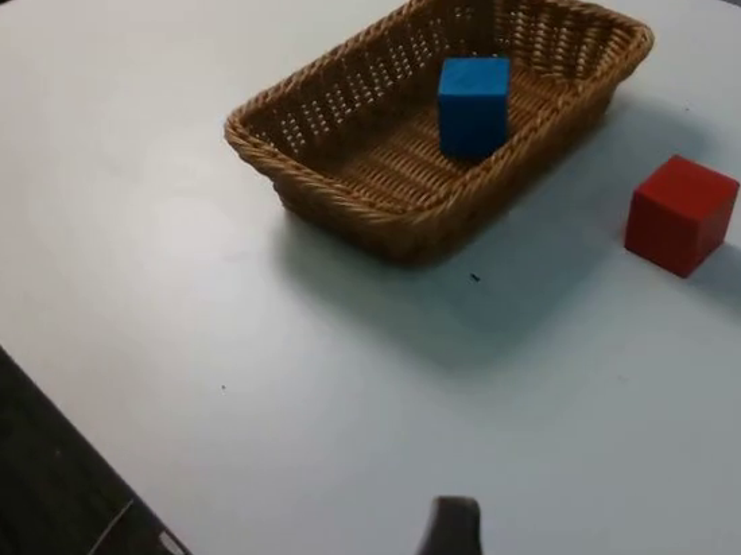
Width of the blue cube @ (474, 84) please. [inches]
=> Around 2.0 inches, I'd say.
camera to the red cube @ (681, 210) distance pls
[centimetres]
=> Somewhere near 51.4 centimetres.
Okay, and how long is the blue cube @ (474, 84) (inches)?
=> I'd put the blue cube @ (474, 84) at 2.8 inches.
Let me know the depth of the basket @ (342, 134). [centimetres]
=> 65.1 centimetres.
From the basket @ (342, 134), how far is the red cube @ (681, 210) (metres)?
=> ~0.276 metres
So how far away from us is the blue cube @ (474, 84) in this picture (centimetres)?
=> About 59.5 centimetres from the camera.
